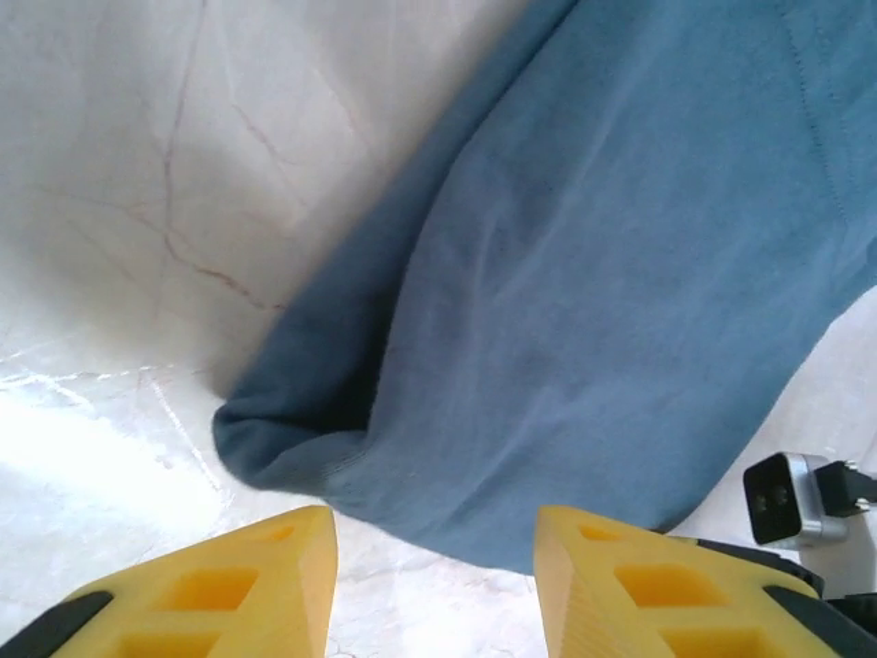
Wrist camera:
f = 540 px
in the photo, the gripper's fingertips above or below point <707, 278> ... below
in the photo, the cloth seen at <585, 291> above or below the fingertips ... above
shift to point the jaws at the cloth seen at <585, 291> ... 4.6 cm to the right / 1.3 cm up
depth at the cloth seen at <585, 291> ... 16.0 cm
